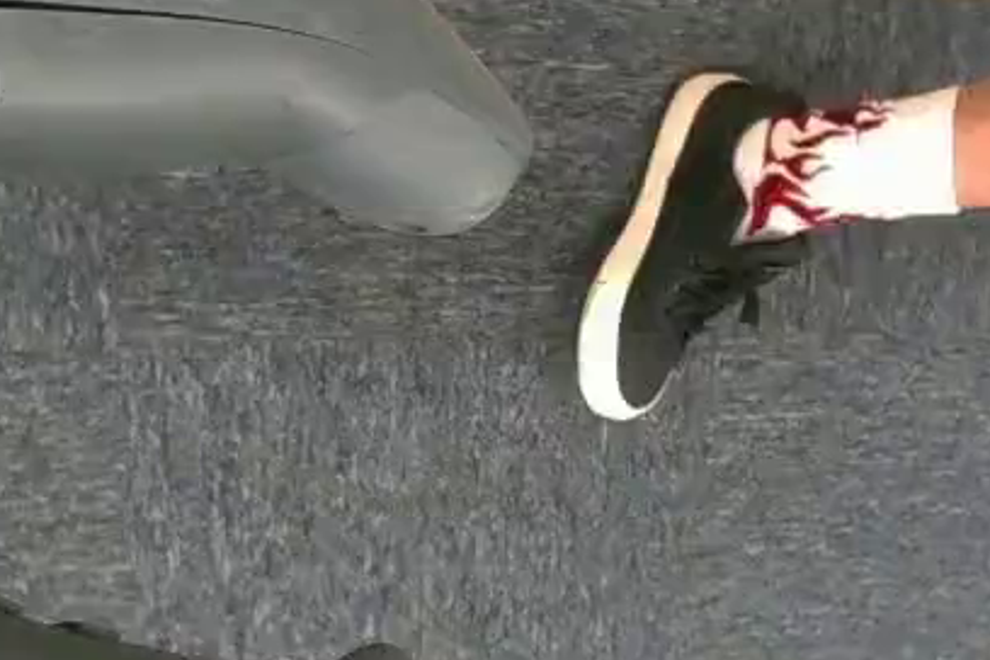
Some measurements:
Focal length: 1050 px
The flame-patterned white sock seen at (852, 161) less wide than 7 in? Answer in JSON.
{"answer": true}
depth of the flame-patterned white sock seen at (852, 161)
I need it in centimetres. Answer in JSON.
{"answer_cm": 72.5}
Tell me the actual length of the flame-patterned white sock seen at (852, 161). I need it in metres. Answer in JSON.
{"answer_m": 0.149}
